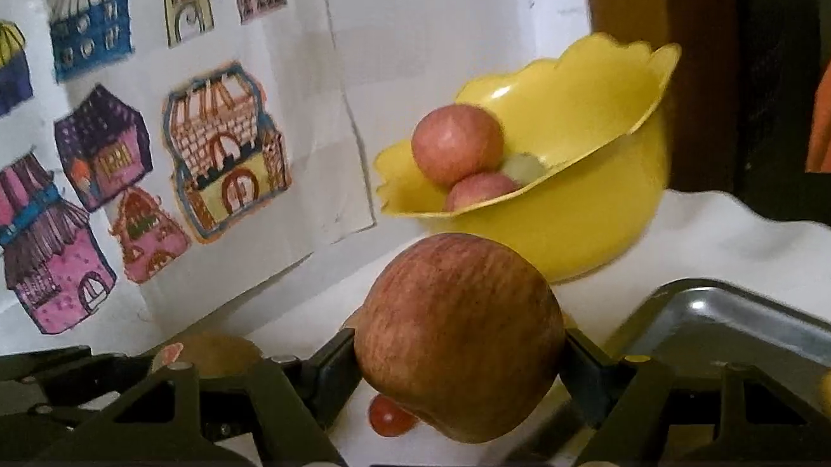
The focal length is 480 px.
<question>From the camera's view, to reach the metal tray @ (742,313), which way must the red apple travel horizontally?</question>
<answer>Right.</answer>
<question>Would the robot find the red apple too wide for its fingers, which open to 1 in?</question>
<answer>Yes.</answer>
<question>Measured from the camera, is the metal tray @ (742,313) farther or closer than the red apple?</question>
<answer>Farther.</answer>
